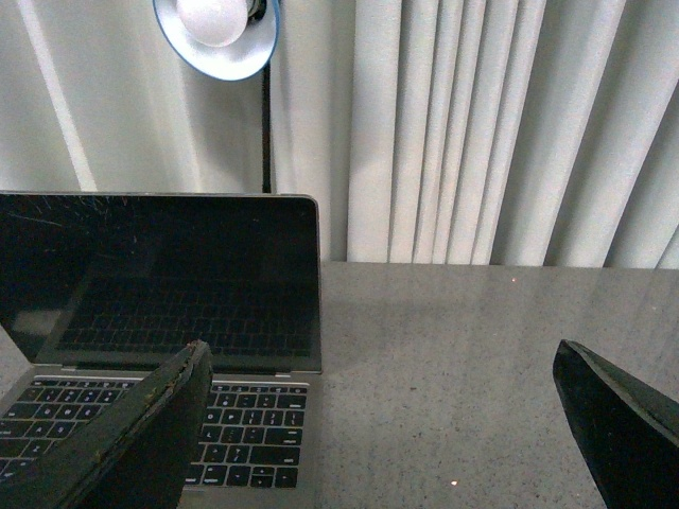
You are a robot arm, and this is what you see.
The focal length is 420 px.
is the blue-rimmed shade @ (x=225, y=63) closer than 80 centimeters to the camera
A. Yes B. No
A. Yes
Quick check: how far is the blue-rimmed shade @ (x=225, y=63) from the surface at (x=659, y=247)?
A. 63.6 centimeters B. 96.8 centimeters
A. 63.6 centimeters
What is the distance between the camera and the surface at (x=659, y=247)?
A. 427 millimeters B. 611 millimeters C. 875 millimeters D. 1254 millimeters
B. 611 millimeters
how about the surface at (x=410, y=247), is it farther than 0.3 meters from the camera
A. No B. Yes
B. Yes
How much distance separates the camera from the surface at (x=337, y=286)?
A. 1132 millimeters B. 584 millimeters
B. 584 millimeters
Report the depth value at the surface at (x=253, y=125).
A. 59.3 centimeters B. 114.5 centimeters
A. 59.3 centimeters
